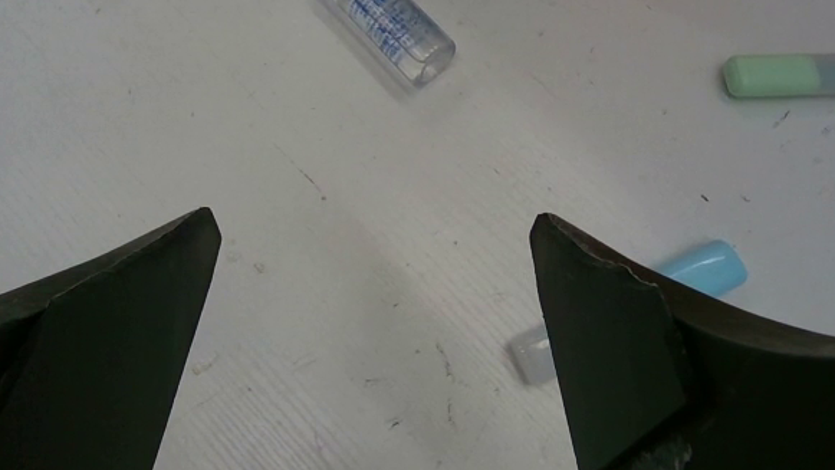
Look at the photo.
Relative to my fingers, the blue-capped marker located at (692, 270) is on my right.
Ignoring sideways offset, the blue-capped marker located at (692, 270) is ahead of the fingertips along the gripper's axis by 0.049 metres.
